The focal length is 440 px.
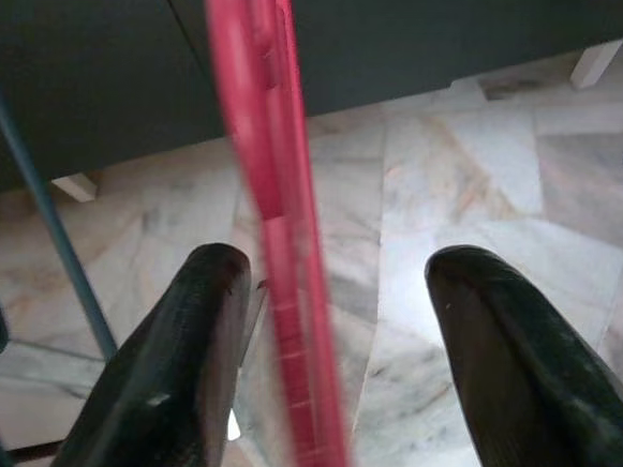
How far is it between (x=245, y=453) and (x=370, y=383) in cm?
24.2

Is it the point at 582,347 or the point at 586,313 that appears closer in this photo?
the point at 582,347

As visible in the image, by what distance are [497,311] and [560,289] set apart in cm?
82.4

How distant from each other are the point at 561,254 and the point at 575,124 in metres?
0.292

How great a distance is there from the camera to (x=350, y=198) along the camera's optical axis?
89.9 centimetres

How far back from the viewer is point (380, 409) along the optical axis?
2.393 feet

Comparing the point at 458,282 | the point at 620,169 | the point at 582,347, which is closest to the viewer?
the point at 582,347

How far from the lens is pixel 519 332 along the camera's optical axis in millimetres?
64

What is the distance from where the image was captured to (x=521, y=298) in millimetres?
71

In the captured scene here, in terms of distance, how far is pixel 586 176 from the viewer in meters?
0.848

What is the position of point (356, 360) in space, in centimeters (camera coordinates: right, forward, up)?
(8.1, 76.9, -22.7)

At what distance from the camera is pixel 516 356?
63 millimetres

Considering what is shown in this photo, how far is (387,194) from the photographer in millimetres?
891

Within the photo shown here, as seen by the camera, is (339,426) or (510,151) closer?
(339,426)

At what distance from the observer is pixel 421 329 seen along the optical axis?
0.774 m

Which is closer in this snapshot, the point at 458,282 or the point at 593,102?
the point at 458,282

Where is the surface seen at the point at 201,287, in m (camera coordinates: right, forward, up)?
(-0.020, 0.080, -0.010)

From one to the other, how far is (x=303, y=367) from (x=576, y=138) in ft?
3.228

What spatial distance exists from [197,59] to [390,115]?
51.1 centimetres

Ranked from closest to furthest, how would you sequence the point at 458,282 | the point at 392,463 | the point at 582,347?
the point at 582,347 < the point at 458,282 < the point at 392,463

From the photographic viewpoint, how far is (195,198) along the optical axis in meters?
0.948

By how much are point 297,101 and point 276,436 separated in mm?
761

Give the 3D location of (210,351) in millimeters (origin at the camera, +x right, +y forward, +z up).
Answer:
(-16, 67, -18)
